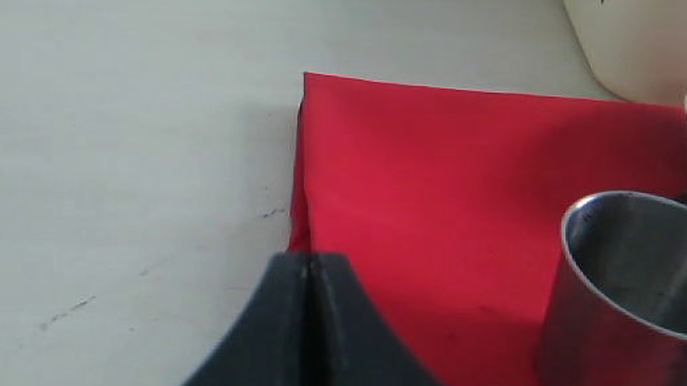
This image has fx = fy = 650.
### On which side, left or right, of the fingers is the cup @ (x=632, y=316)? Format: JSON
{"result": "right"}

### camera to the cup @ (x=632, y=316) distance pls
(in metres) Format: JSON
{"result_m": 0.231}

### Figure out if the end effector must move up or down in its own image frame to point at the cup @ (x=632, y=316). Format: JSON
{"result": "down"}

